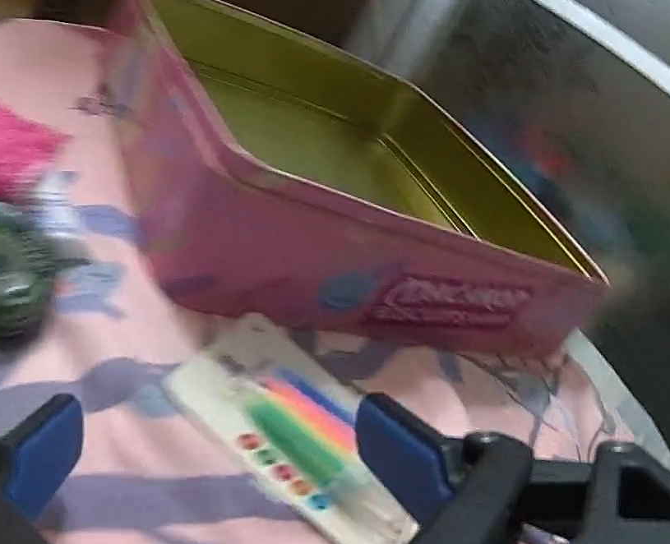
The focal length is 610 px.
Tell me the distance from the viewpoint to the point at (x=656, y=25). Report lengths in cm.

It's about 55.8 centimetres away.

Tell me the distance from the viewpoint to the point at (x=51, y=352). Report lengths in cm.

It's about 18.4 centimetres away.

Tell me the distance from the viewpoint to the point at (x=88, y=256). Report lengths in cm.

It's about 22.5 centimetres away.

